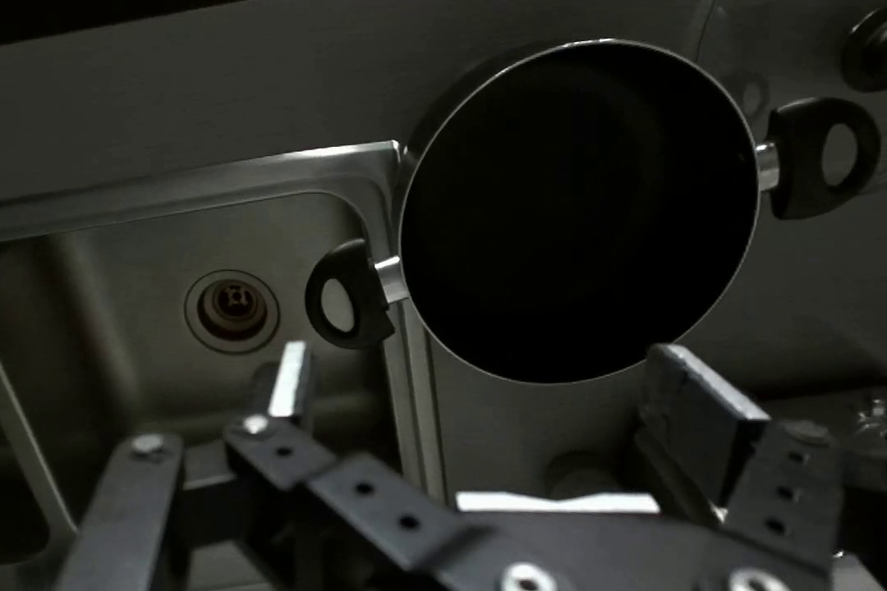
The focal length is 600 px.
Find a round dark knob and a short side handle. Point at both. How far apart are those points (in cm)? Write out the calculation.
Round dark knob: pixel (863, 64), depth ≈ 43.9 cm
Short side handle: pixel (345, 265), depth ≈ 42.8 cm
Difference across the image ≈ 40.4 cm
Depth difference = 43.9 - 42.8 = 1.1 cm
Distance = sqrt(difference across the image^2 + depth difference^2) = sqrt(40.4^2 + 1.1^2) = 40.4 cm
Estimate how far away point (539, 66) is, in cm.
45.0
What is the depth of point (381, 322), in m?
0.450
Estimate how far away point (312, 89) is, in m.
0.475
